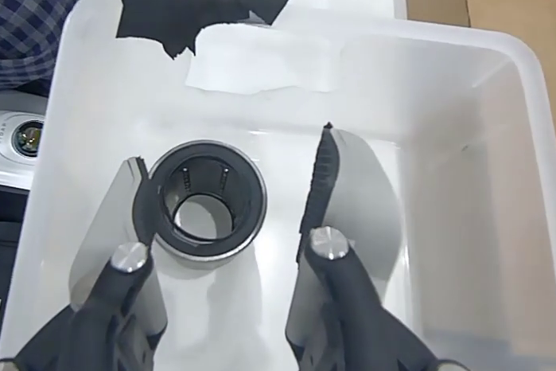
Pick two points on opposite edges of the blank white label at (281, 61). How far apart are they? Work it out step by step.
Real span ≈ 6.7 cm
Edge pixels: (196, 55), (335, 65)
Apparent span = √((335 − 196)² + (65 − 55)²) = 139 px
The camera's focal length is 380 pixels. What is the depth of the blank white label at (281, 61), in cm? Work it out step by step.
Distance from the camera = focal length × real span ÷ apparent span = 380 × 6.7 ÷ 139 = 18.3 cm
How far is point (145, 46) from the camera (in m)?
0.174
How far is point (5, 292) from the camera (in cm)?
49.3
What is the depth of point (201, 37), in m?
0.168
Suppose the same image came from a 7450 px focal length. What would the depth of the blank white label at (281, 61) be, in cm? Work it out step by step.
Distance from the camera = focal length × real span ÷ apparent span = 7450 × 6.7 ÷ 139 = 359.1 cm
